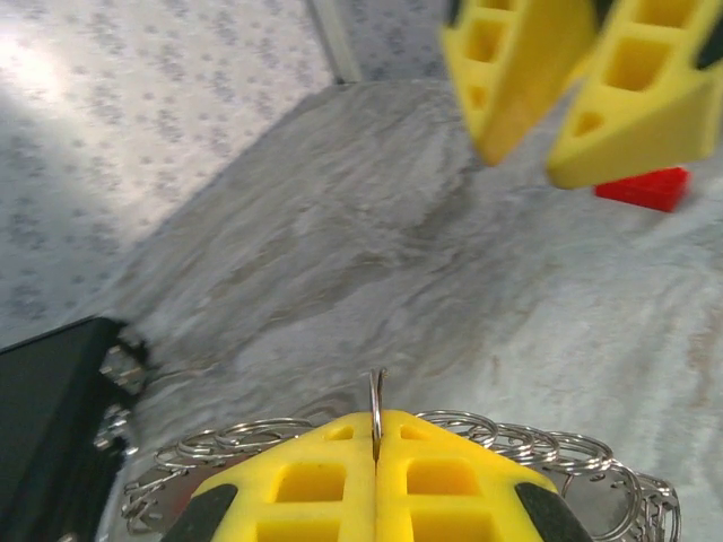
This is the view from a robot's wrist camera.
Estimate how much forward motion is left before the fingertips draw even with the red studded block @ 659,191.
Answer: In the gripper's forward direction, the gap from the tips to the red studded block @ 659,191 measures 0.278 m.
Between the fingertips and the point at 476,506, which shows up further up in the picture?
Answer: In the picture, the fingertips appear further up.
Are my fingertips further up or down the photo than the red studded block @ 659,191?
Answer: In the photo, the fingertips appear further down.
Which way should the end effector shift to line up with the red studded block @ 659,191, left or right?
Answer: From the hand's current position, the red studded block @ 659,191 is to the right.
